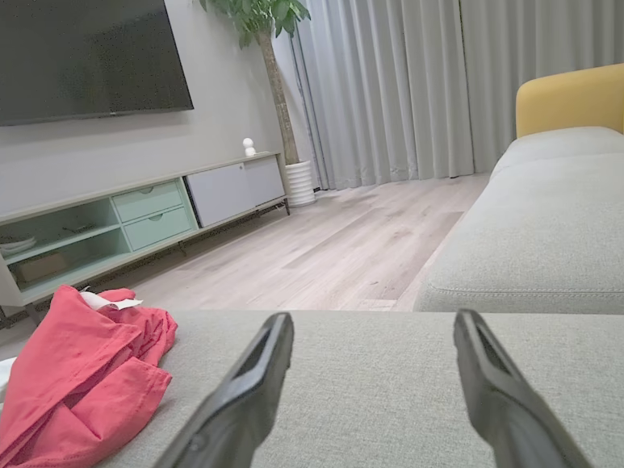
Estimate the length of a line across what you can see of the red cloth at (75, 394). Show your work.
Actual span ~ 13.1 cm
Edges: (10, 378), (153, 414)
Span in pixels = sqrt((153 - 10)**2 + (414 - 378)**2) = 147 px
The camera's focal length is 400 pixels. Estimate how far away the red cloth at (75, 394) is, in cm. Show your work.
Depth = focal length * actual span / span in pixels = 400 * 13.1 / 147 = 35.6 cm
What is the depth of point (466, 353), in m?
0.093
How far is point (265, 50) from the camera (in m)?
3.110
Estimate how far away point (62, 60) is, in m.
1.939
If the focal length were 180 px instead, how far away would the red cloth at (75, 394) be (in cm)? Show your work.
Depth = focal length * actual span / span in pixels = 180 * 13.1 / 147 = 16.0 cm
